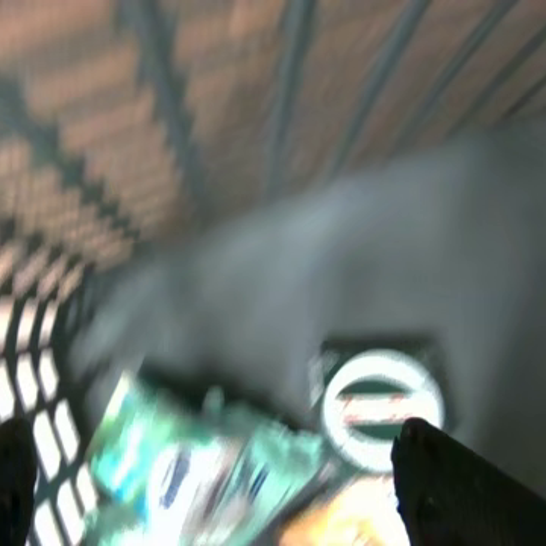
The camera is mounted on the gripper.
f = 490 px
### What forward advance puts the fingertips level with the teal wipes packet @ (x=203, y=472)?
3.8 inches.

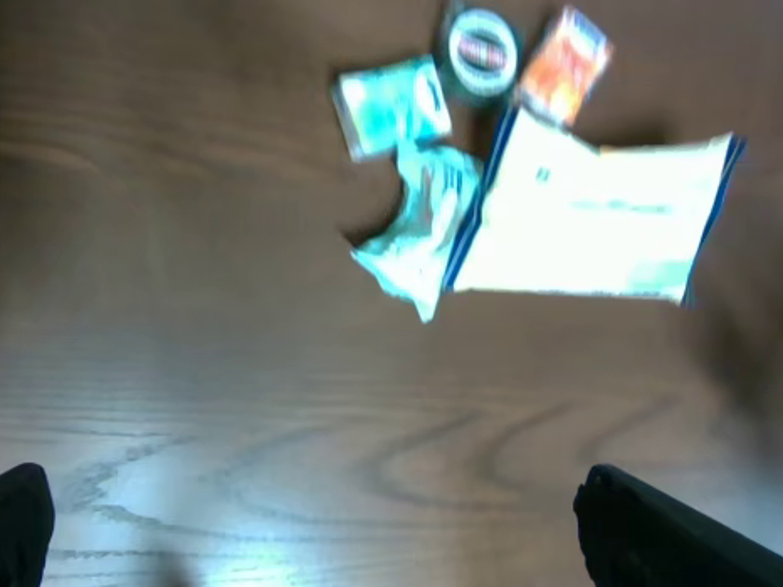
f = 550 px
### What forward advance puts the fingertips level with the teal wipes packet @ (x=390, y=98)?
13.0 inches.

